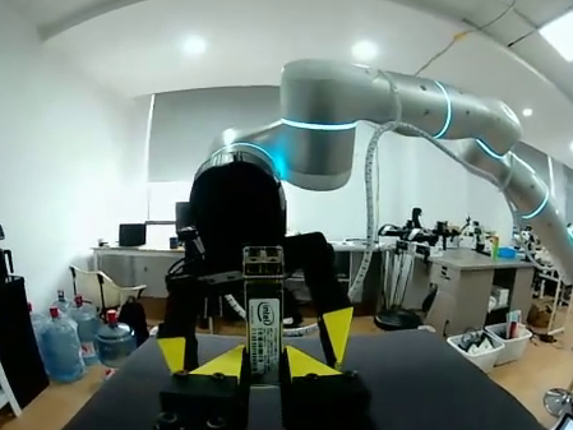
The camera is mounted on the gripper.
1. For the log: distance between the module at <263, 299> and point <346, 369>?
Approx. 0.429 m
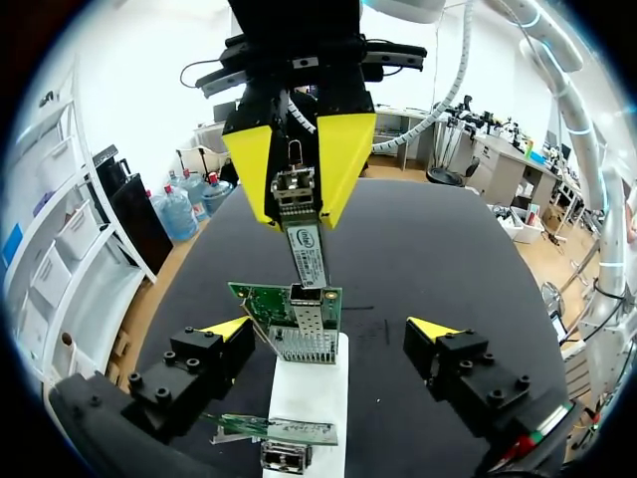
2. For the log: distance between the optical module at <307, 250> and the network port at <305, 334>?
Approx. 0.080 m
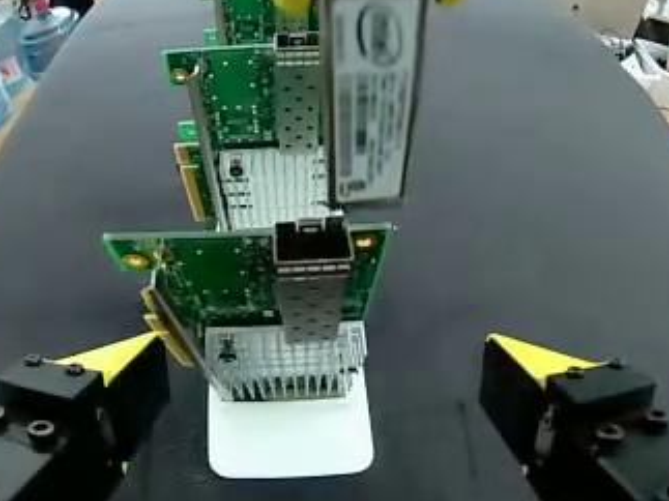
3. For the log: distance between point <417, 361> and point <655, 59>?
Approx. 2.341 m
